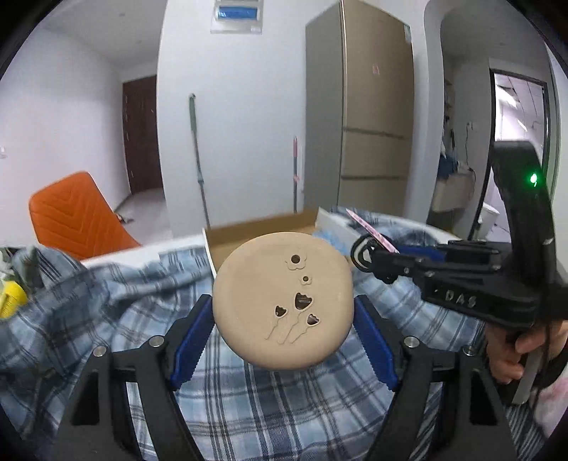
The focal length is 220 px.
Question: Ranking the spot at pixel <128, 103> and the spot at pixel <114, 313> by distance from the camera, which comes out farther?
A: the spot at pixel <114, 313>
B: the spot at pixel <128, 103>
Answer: B

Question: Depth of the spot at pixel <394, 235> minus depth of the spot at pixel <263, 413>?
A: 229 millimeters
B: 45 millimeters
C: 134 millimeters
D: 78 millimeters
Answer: A

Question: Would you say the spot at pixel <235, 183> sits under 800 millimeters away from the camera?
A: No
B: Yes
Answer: A

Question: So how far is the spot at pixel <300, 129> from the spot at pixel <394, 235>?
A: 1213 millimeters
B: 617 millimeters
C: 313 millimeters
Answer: A

